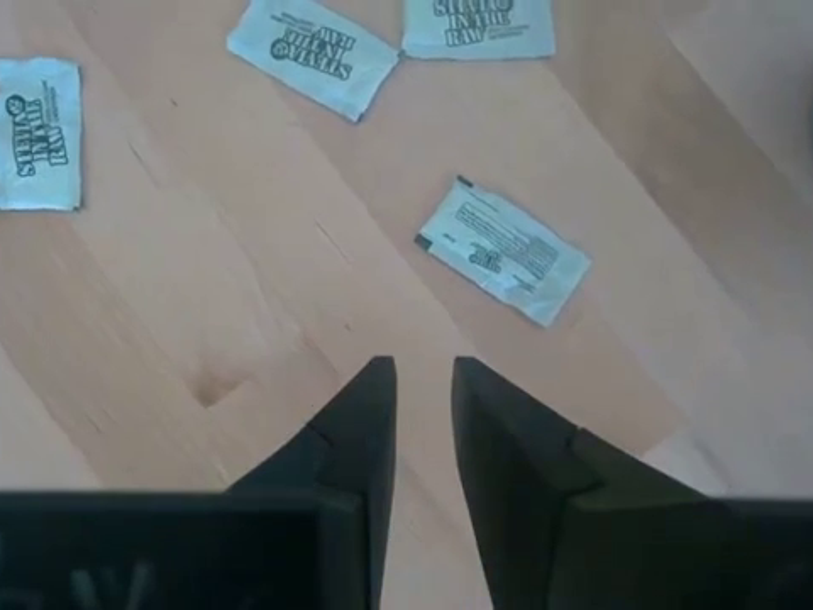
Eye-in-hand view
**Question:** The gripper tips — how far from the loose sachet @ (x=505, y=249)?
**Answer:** 0.118 meters

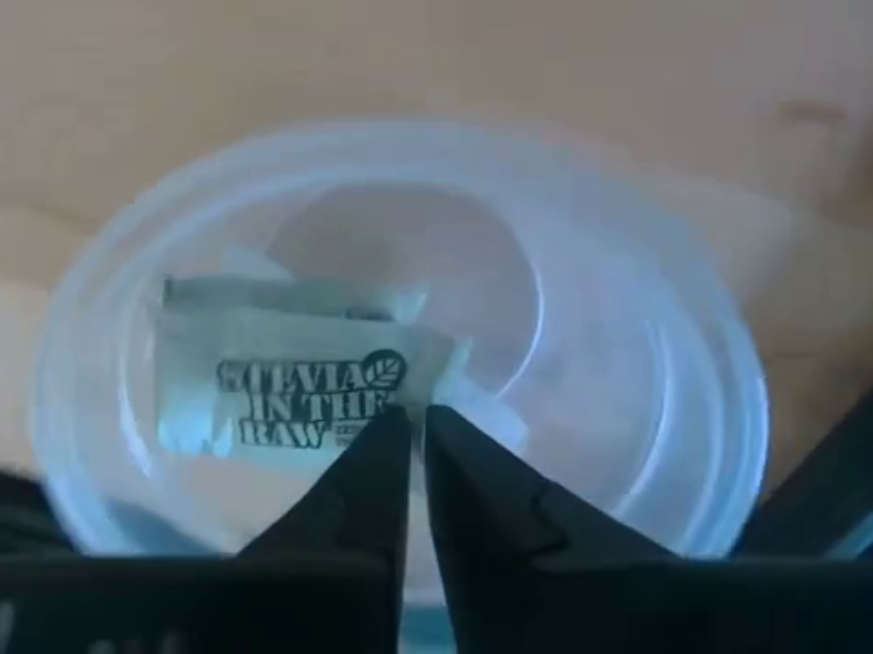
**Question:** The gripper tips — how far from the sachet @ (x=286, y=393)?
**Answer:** 0.028 meters

